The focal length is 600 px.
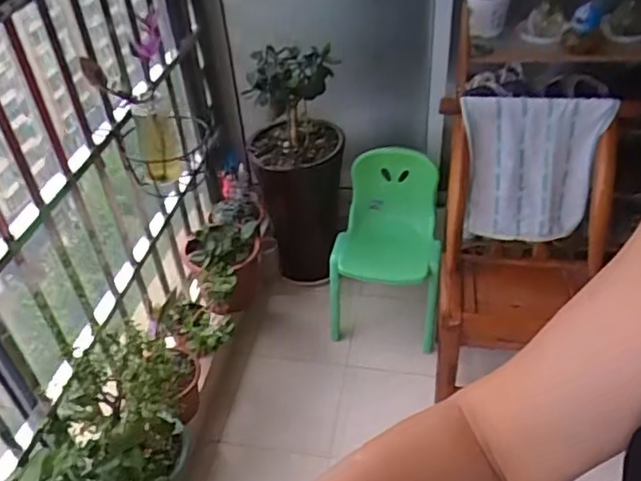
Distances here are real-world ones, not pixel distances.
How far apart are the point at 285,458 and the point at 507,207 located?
85.6 cm

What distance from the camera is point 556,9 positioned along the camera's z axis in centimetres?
150.8

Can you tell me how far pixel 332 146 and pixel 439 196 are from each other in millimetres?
402

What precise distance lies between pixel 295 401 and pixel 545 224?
80.4 centimetres

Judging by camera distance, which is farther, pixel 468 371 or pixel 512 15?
pixel 468 371

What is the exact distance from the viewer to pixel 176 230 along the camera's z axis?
5.493ft

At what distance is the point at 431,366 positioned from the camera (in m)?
1.725

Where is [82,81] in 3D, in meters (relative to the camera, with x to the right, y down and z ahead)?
(-0.472, -0.315, 1.171)

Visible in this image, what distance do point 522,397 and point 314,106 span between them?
4.762 ft

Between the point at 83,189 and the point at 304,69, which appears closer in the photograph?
the point at 83,189

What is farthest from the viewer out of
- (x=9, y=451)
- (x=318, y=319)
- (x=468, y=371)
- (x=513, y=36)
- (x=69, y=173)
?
(x=318, y=319)

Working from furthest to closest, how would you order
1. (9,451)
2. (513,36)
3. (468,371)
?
(468,371)
(513,36)
(9,451)

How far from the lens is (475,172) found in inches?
61.37

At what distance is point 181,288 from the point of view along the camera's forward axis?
5.905 ft

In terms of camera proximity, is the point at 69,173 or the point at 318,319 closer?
the point at 69,173

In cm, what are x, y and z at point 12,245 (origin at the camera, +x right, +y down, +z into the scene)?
(-52.7, 0.9, 100.3)

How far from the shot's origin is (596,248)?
1486mm

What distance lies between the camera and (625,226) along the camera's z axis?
1636 mm

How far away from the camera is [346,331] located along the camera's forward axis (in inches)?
74.34

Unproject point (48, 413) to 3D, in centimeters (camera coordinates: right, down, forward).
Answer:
(-52.9, 33.6, 114.2)

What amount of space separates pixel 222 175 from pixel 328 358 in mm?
677

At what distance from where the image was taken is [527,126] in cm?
147.8

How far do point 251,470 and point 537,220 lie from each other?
96.8 cm
